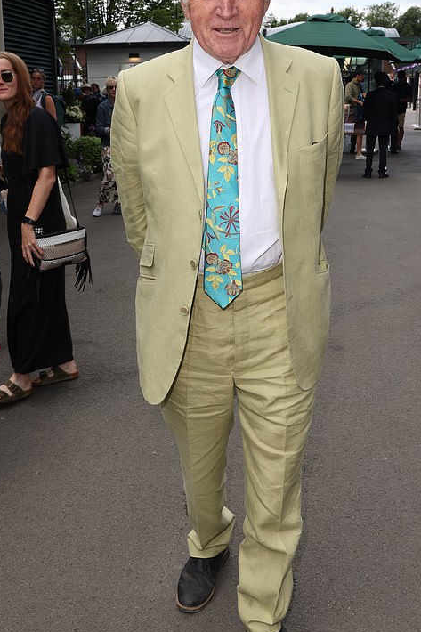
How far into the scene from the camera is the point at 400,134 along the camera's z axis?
72.1ft

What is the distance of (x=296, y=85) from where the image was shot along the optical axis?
2.25 m

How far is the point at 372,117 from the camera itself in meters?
15.0

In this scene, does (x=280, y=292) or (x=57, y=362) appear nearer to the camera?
(x=280, y=292)

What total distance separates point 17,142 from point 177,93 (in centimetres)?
232

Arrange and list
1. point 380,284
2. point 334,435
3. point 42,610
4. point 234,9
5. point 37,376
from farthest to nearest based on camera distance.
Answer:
1. point 380,284
2. point 37,376
3. point 334,435
4. point 42,610
5. point 234,9

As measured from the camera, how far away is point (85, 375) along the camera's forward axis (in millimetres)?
5103

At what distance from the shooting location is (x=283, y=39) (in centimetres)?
1602

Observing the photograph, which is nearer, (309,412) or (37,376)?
(309,412)

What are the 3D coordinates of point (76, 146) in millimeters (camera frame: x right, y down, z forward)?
(-2767, -3495, 15379)

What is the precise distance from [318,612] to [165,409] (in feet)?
3.21

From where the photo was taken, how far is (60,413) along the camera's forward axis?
451 centimetres

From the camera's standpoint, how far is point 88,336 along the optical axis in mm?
5909

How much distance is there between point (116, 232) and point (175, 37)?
56.9ft

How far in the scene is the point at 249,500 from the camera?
2.51m

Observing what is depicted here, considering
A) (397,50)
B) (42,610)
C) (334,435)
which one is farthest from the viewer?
(397,50)

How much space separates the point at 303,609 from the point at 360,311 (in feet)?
13.0

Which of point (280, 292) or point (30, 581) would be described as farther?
point (30, 581)

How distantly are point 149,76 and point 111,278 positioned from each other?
550 cm

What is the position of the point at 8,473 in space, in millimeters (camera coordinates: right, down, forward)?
(-1034, 804, 3838)

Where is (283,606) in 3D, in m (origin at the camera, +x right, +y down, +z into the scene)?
(0.24, 0.97, 2.49)

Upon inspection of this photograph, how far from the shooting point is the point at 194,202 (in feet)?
7.23

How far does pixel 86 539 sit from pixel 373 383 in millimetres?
2363
